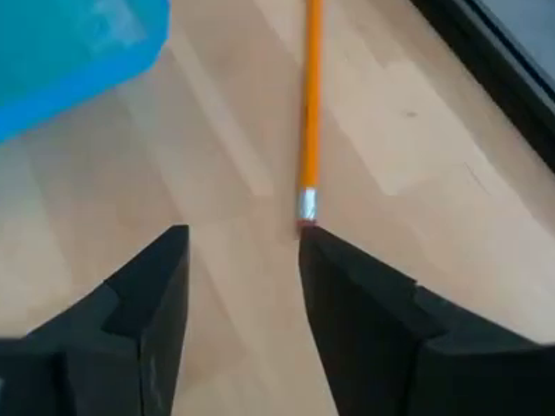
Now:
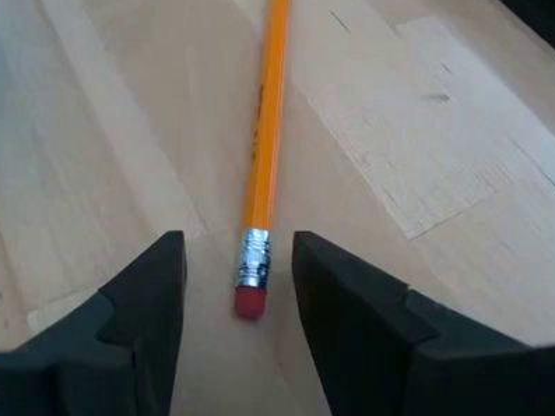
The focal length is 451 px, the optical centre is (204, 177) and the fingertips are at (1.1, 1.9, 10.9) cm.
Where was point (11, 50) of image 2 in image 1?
[156, 83]
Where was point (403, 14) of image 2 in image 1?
[391, 58]
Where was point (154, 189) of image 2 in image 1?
[246, 164]
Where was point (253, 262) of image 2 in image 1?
[308, 207]
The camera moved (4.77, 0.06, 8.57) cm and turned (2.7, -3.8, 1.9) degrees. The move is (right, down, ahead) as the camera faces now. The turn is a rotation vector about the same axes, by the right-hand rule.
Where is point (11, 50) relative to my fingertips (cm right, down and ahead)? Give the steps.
Same point in image 1: (156, 83)
Lens distortion: small
Without the rotation = (156, 83) rotated by (-2.7, 3.8, -1.9) degrees = (184, 107)
Disparity in x = 184 - 11 = 173 px
Pixels from centre = 184 - 204 = -20 px
Depth = (focal length · move right - pixels from centre · move ahead) / disparity = (451 · 4.77 - (-20) · 8.57) / 173 = (2151.27 - (-171.4)) / 173 = 2322.67 / 173 = 13.4 cm
Right of the camera = (x - centre x) · depth / focal length = (11 - 204) · 13.4 / 451 = -5.7 cm
Down from the camera = (y - centre y) · depth / focal length = (50 - 177) · 13.4 / 451 = -3.8 cm
Offset = (right, down, depth) - fingertips = (-5.7, -3.8, 13.4) - (1.1, 1.9, 10.9) = (-6.8, -5.7, 2.5) cm
Would the fingertips close on that exact spot? no
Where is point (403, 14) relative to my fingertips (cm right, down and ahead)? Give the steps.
Same point in image 1: (391, 58)
Lens distortion: small
Without the rotation = (391, 58) rotated by (-2.7, 3.8, -1.9) degrees = (421, 71)
Disparity in y = 71 - 14 = 57 px
Pixels from centre = 71 - 177 = -106 px
Depth = (focal length · move down - pixels from centre · move ahead) / disparity = (451 · 0.06 - (-106) · 8.57) / 57 = (27.06 - (-908.42)) / 57 = 935.48 / 57 = 16.4 cm
Right of the camera = (x - centre x) · depth / focal length = (403 - 204) · 16.4 / 451 = 7.2 cm
Down from the camera = (y - centre y) · depth / focal length = (14 - 177) · 16.4 / 451 = -5.9 cm
Offset = (right, down, depth) - fingertips = (7.2, -5.9, 16.4) - (1.1, 1.9, 10.9) = (6.1, -7.8, 5.5) cm
Would the fingertips close on that exact spot? no
